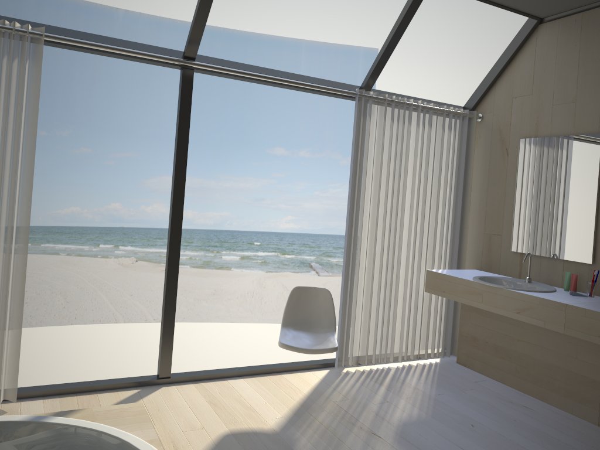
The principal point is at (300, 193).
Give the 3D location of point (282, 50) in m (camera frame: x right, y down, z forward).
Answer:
(-0.49, -3.93, 14.16)

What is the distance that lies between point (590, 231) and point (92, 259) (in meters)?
11.8

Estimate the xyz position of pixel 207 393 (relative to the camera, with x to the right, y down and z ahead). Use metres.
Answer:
(-0.58, 1.25, 3.26)

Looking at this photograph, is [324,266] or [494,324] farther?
[324,266]

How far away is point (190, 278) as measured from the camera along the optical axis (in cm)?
1367

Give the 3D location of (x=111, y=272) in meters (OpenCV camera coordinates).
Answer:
(-4.72, 1.97, 12.96)

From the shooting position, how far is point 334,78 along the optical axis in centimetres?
1443

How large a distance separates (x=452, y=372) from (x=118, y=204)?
10.7m

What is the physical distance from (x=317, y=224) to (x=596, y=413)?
11.3m

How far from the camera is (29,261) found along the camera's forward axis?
12.1 m

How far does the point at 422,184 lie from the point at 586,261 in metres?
1.27

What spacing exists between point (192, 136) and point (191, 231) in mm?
2478

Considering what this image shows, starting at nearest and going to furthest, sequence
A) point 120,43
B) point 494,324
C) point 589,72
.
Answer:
1. point 120,43
2. point 589,72
3. point 494,324

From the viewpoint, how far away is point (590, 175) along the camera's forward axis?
3480mm

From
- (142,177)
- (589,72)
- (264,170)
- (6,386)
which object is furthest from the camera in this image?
(264,170)

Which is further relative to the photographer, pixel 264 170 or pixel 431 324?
pixel 264 170

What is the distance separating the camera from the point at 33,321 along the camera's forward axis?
12.2m

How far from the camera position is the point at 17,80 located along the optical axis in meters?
2.85

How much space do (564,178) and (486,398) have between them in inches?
63.8

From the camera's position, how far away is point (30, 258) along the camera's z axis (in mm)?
12090

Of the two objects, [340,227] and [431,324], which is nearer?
[431,324]

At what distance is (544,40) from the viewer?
153 inches

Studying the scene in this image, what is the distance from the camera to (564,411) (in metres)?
3.41
